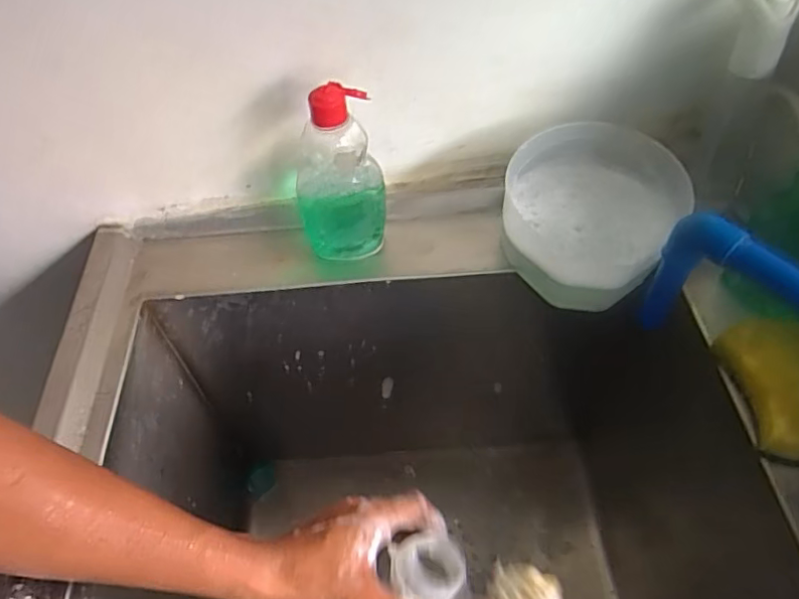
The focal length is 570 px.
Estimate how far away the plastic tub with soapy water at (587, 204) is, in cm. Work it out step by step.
Edges: (501, 209), (693, 208)
Actual size ≈ 16.6 cm
Apparent size = sqrt((693 - 501)^2 + (209 - 208)^2) = 192 px
Distance from the camera = focal length * actual size / apparent size = 570 * 16.6 / 192 = 49.3 cm
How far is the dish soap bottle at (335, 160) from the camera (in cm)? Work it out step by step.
Edges: (341, 83), (340, 261)
Actual size ≈ 14.5 cm
Apparent size = sqrt((341 - 340)^2 + (261 - 83)^2) = 178 px
Distance from the camera = focal length * actual size / apparent size = 570 * 14.5 / 178 = 46.4 cm
